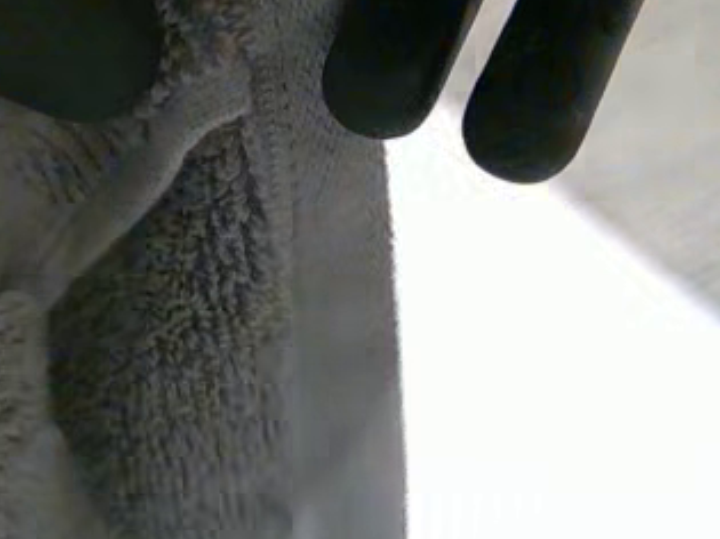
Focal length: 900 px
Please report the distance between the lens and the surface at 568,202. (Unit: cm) 64.0 centimeters
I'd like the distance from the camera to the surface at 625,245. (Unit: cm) 64.0 centimeters
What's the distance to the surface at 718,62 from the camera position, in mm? 593 millimeters
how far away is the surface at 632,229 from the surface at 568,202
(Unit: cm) 4.6 centimeters
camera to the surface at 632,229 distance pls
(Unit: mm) 642 millimeters
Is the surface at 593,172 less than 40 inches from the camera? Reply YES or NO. YES
